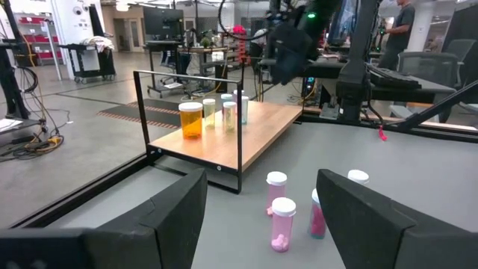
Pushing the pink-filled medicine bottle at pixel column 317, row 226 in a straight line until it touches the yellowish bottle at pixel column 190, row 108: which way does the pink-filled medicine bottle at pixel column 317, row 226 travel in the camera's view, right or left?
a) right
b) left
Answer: b
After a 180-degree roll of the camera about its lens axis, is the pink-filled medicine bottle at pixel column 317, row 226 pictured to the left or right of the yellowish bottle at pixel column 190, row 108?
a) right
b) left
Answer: b
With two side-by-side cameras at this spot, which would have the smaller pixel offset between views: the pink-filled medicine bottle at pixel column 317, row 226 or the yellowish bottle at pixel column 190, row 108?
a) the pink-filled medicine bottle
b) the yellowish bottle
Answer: b
